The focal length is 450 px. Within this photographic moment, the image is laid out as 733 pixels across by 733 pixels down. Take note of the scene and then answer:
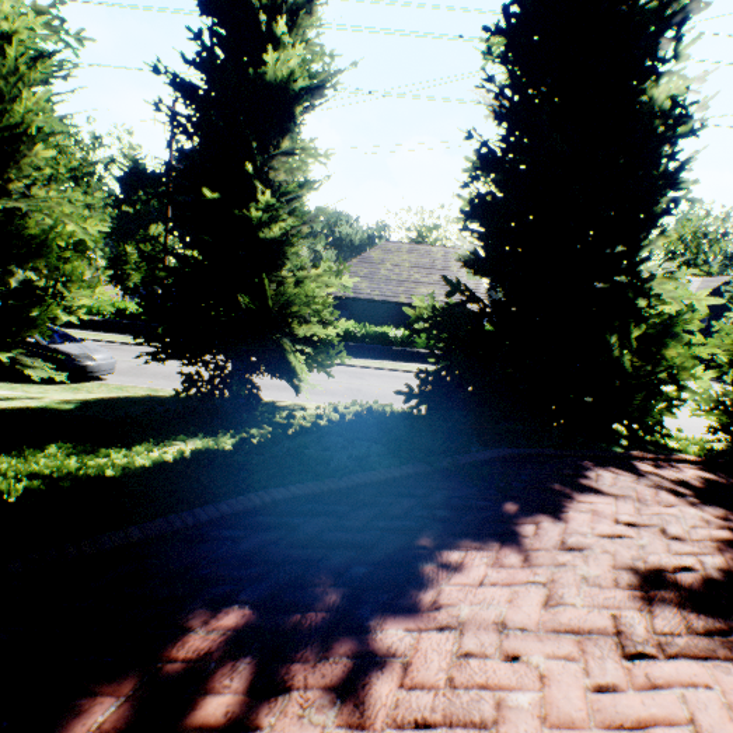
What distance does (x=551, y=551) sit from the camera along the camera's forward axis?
3.16 metres

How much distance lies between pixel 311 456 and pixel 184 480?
1117mm

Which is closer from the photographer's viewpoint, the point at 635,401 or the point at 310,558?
the point at 310,558

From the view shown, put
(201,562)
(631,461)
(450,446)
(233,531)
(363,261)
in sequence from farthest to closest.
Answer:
1. (363,261)
2. (631,461)
3. (450,446)
4. (233,531)
5. (201,562)

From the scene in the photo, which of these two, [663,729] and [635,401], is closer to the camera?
[663,729]

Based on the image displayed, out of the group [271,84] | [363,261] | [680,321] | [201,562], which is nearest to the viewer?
[201,562]

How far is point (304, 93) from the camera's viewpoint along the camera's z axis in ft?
25.6

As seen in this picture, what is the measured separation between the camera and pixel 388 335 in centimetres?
2594

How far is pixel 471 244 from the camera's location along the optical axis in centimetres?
942

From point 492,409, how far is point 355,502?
4656mm

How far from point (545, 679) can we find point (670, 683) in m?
0.59

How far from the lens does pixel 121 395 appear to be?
28.4 ft

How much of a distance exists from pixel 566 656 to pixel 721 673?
73 centimetres

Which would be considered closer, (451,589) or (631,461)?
(451,589)

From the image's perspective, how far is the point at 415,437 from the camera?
4.98 m

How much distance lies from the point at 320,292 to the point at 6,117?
20.6 feet

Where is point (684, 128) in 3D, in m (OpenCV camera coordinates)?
(4.88, -3.67, 6.71)

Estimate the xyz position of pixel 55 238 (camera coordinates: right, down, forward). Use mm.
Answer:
(-5362, -2211, 7580)

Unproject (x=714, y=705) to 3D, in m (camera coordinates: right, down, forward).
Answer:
(1.49, 1.45, 2.02)

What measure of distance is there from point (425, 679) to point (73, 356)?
1408cm

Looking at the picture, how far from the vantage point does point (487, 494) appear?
402 centimetres

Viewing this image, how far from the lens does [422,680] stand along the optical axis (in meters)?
1.98

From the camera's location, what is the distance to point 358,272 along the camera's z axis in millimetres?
29715
